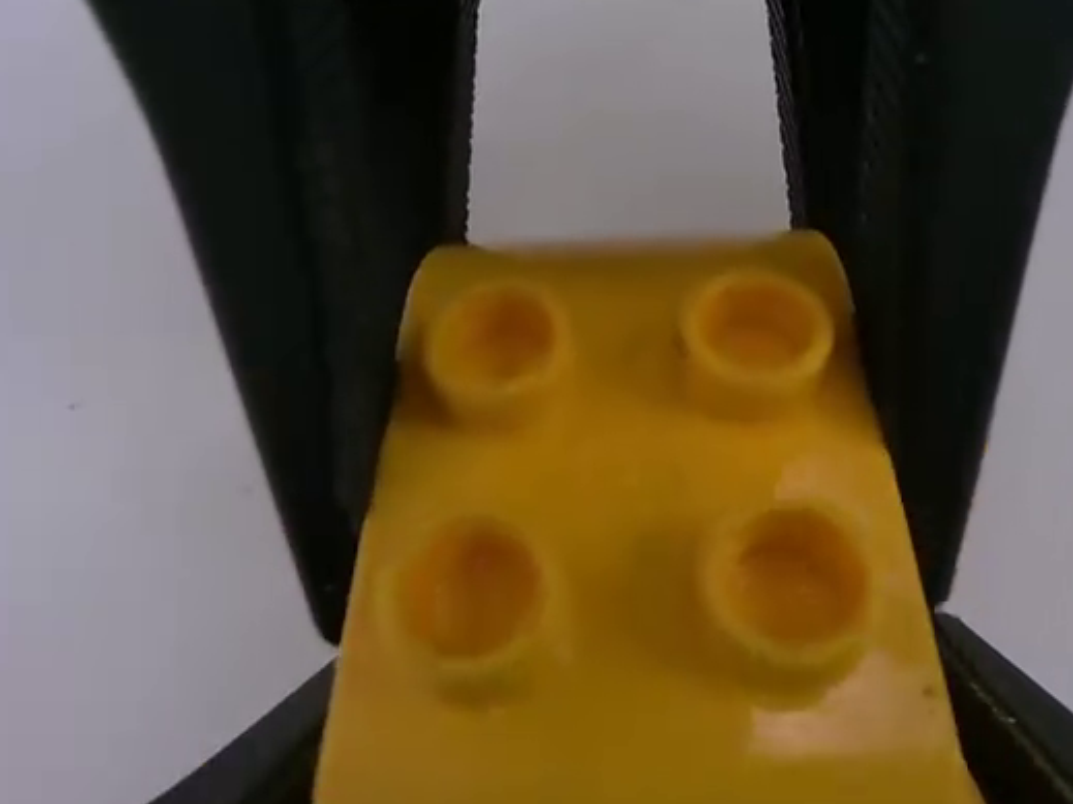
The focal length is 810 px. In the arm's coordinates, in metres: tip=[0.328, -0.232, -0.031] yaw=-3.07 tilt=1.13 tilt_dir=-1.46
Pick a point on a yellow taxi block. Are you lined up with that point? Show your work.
Yellow taxi block: at (627, 495)
Going straight down, the gripper lands at: (658, 670)
Offset right in the image: about 0.003 m
Offset up in the image: about -0.006 m (as if seen from straight overhead; perspective puts the point's pixel above the landing spot)
Image right, in the arm's axes = (cos(yaw), sin(yaw)) = (cos(-3.07), sin(-3.07)) = (-0.997, -0.072)
Image up, in the arm's axes = (-sin(yaw), cos(yaw)) = (0.072, -0.997)
Move = offset right * image right + offset up * image up = 0.003 * (-0.997, -0.072) + (-0.006) * (0.072, -0.997) = (-0.003, 0.006) m
Goal = tip + move = (0.328, -0.232) + (-0.003, 0.006) = (0.325, -0.226) m
Length of the move = sqrt((-0.003)^2 + 0.006^2) = 0.007 m
Lined up (within 0.02 m)? 0.007 < 0.02, so yes
